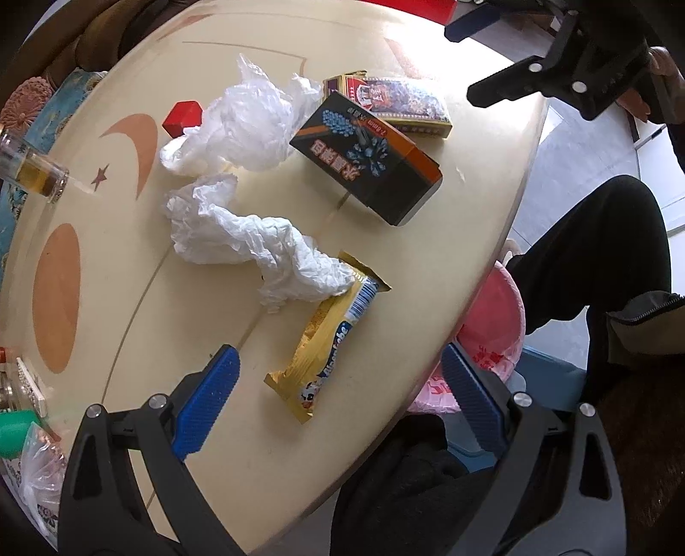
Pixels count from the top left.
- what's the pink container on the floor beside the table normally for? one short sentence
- It's normally used for holding trash.
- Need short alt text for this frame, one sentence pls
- A gripper reaches over a cream table scattered with crumpled white plastic or tissue, small boxes and a gold-wrapped snack.
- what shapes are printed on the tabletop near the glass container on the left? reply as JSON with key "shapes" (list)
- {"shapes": ["crescent", "star", "oval"]}
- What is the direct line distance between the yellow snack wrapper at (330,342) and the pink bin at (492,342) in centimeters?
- 39.4 cm.
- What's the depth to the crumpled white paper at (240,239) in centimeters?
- 13.9 cm.
